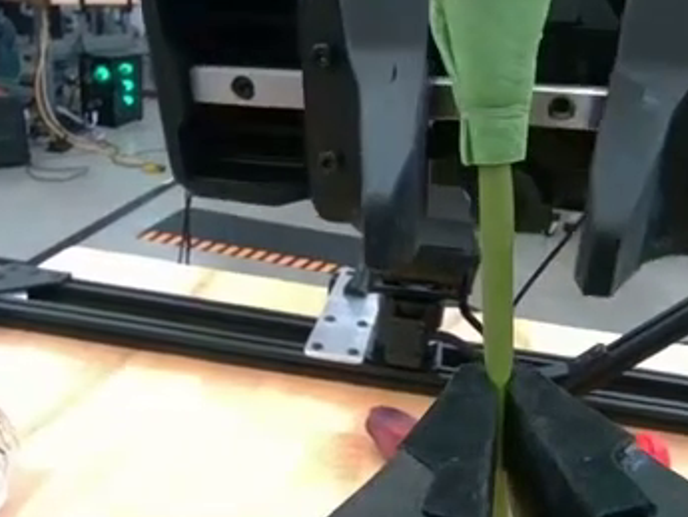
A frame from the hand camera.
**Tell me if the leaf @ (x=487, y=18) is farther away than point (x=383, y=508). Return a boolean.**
True

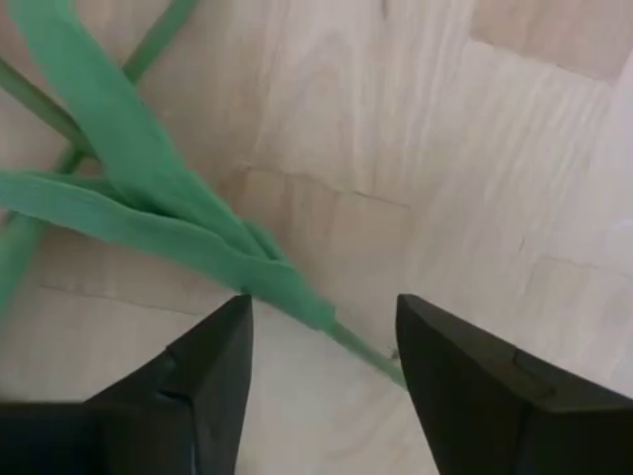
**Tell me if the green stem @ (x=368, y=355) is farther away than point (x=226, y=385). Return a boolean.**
True

